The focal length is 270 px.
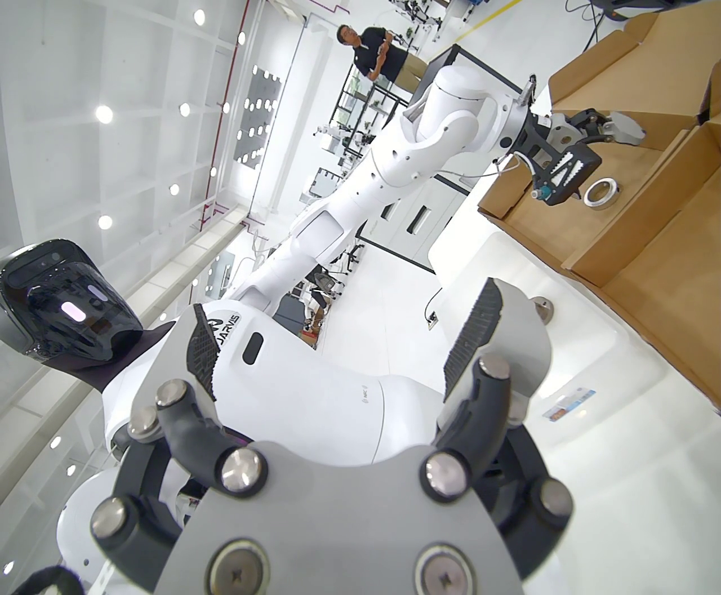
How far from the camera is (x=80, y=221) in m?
4.099

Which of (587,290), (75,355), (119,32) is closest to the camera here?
(587,290)

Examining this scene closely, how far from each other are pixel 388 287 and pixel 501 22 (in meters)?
3.223

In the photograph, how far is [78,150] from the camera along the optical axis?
3.642 metres

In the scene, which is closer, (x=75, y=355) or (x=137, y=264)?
(x=75, y=355)

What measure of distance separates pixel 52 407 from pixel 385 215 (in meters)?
5.607

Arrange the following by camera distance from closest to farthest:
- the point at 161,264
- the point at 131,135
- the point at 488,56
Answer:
the point at 488,56 < the point at 131,135 < the point at 161,264

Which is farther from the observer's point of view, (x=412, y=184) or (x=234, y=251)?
(x=234, y=251)

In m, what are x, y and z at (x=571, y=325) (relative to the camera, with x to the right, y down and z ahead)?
(0.332, 0.053, 0.378)

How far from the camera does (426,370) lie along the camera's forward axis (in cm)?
204.2

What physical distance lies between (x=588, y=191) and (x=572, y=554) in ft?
1.654

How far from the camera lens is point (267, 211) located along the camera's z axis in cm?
689.2

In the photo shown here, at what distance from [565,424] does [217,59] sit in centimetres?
768.4

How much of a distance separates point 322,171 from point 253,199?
2.115m

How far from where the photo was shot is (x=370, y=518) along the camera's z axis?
0.050 meters

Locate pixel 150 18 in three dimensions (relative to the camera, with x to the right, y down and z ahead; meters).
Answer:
(-2.942, -4.126, 3.738)

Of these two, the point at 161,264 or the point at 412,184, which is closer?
the point at 412,184

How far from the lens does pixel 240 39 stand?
567.4 cm

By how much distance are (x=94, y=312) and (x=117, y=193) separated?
5630mm

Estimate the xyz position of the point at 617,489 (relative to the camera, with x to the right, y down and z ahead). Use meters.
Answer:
(0.293, 0.214, 0.255)

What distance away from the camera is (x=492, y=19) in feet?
9.582

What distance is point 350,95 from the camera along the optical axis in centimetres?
588.8

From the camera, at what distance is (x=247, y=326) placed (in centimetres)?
47.5
